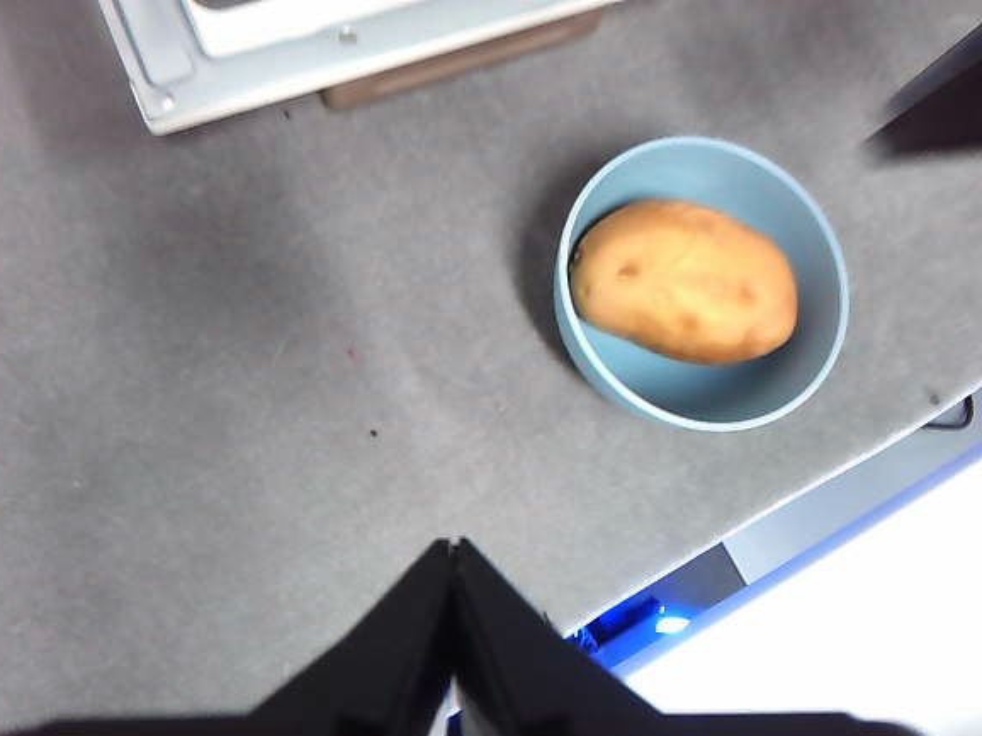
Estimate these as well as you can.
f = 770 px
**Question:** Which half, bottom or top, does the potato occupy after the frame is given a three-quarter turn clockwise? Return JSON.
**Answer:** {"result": "top"}

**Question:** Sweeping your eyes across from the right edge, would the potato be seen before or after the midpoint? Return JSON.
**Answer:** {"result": "before"}

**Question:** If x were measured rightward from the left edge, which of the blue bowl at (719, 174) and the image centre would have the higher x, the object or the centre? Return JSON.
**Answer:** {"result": "the object"}

